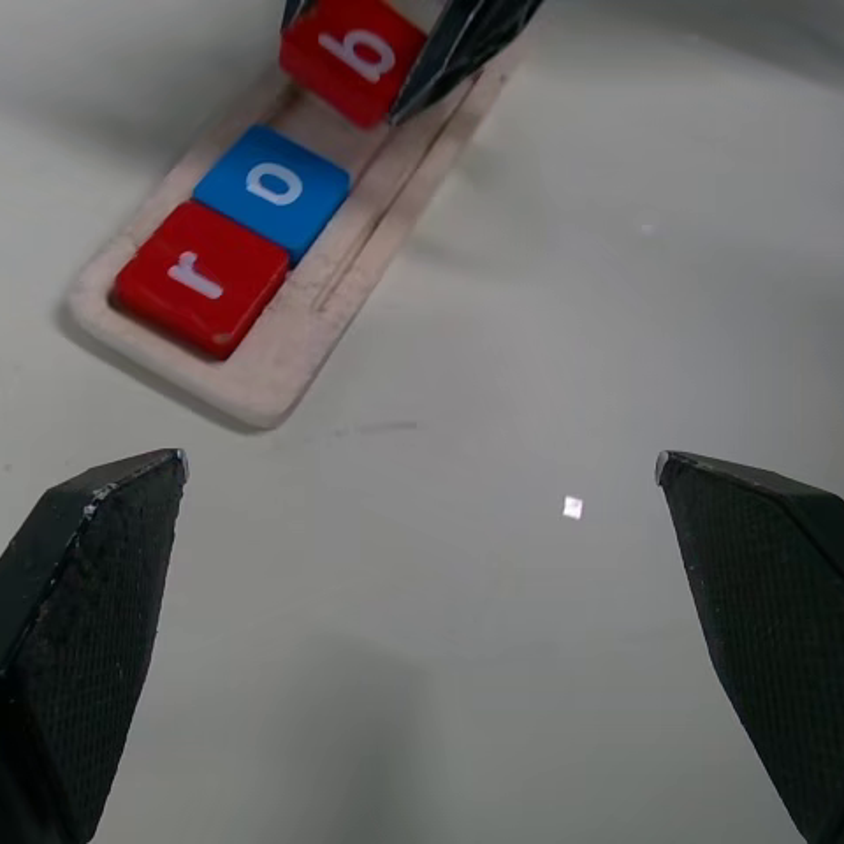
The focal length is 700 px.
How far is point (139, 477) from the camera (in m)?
0.084
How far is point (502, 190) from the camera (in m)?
0.191
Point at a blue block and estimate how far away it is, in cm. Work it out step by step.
Pixel: (273, 185)
Edge pixels: (224, 154), (328, 223)
Apparent size = sqrt((328 - 224)**2 + (223 - 154)**2) = 125 px
Physical size ~ 3.2 cm
Depth = focal length * physical size / apparent size = 700 * 3.2 / 125 = 17.9 cm
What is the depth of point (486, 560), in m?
0.149
